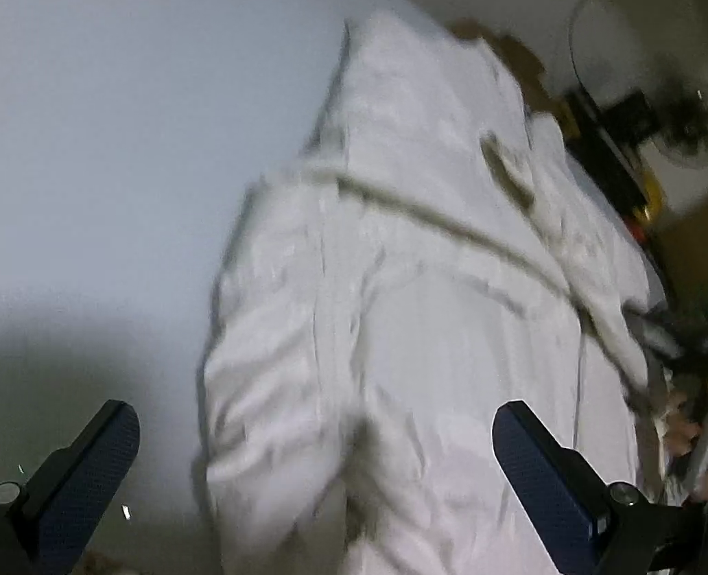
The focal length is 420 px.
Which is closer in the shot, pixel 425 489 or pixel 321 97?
pixel 425 489

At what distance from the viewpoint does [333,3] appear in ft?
1.397

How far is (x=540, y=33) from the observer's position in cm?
159.7

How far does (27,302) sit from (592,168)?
1952 mm

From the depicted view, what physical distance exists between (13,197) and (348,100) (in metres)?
0.219

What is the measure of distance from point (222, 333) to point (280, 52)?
0.827 feet

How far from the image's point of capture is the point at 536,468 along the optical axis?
85mm

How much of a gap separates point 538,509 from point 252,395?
10.8cm

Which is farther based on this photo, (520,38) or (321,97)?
(520,38)

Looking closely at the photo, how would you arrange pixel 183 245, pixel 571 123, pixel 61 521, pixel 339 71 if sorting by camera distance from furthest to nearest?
pixel 571 123, pixel 339 71, pixel 183 245, pixel 61 521

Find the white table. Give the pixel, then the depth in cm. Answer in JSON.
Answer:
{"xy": [3, 177], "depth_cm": 14.3}

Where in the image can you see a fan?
[695, 128]

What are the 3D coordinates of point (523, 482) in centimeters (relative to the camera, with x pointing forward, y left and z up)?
(9.0, -4.2, -4.7)

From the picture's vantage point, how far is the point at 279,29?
1.063 ft

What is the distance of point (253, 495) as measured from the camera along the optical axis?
0.134 meters

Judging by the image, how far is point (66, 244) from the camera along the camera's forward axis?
6.05 inches

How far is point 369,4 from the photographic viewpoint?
19.45 inches

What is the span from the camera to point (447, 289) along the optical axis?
230 millimetres

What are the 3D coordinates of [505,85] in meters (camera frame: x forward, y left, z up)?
(0.502, -0.210, 0.270)
